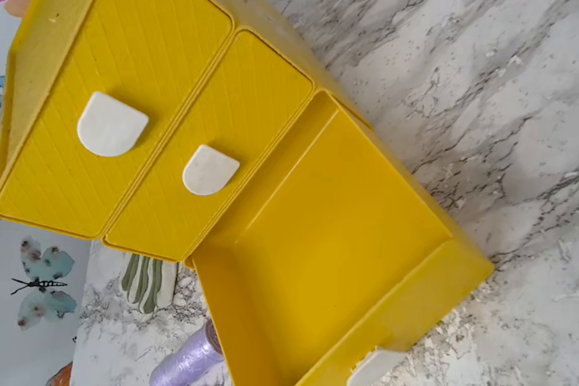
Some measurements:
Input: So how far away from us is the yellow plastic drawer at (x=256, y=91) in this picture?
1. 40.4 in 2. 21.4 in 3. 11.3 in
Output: 3. 11.3 in
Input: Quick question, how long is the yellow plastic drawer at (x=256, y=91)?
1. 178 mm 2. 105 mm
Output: 1. 178 mm
